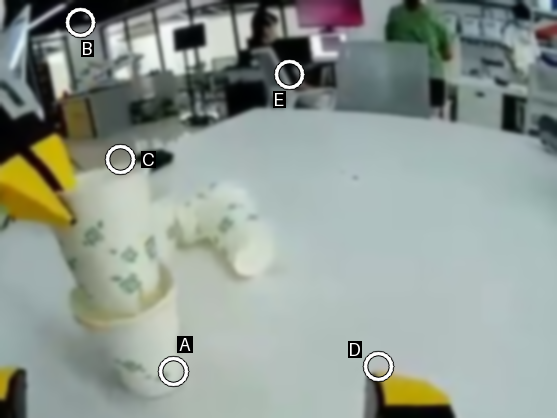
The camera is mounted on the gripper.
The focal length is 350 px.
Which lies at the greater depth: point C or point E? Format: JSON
{"result": "point C"}

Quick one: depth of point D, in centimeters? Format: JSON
{"result_cm": 25}

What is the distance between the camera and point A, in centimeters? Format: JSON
{"result_cm": 22}

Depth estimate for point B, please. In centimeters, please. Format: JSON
{"result_cm": 471}

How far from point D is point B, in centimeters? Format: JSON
{"result_cm": 662}

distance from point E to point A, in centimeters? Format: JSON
{"result_cm": 221}

